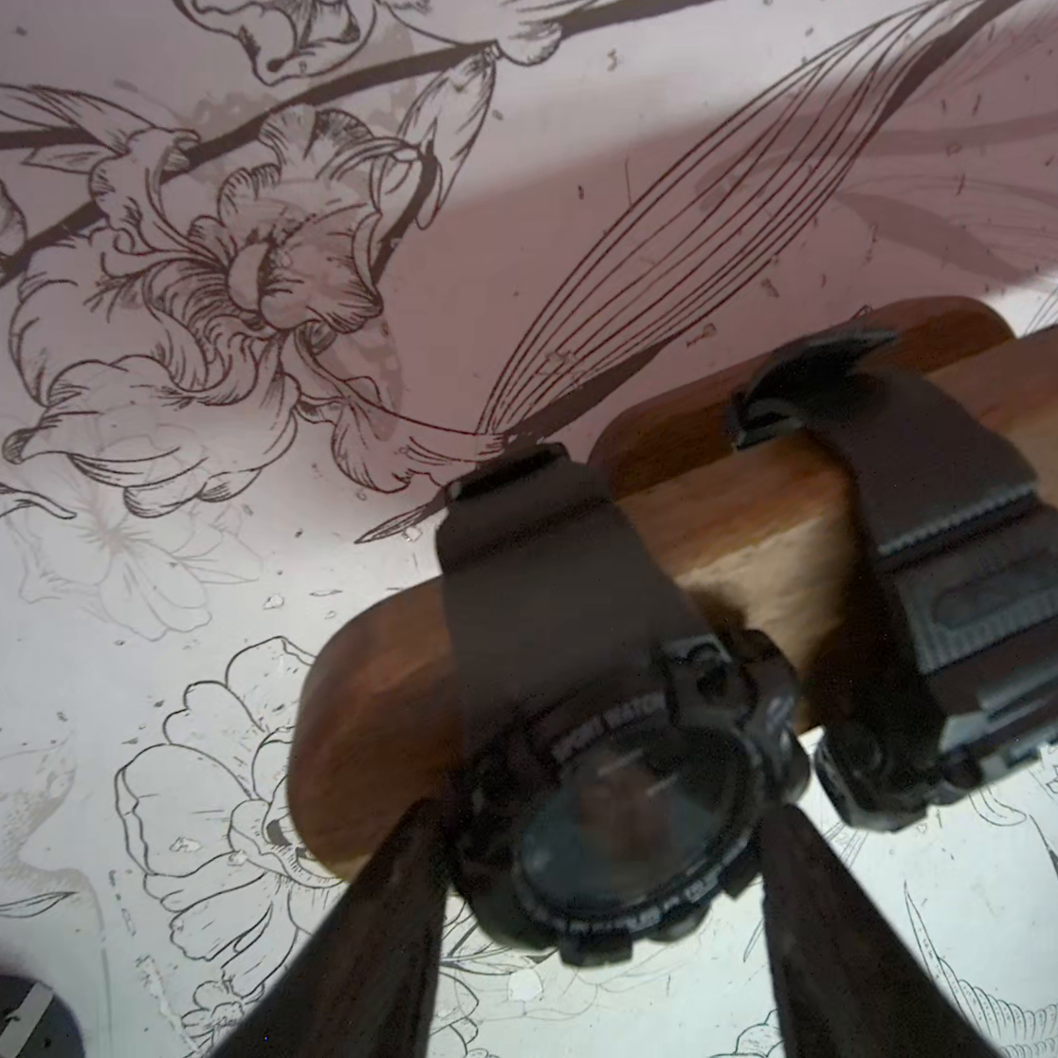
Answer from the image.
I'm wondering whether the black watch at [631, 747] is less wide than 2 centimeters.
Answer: No
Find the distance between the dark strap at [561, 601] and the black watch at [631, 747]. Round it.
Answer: 2 centimeters
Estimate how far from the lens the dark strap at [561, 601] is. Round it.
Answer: 9 centimeters
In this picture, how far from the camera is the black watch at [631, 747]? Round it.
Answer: 8 centimeters
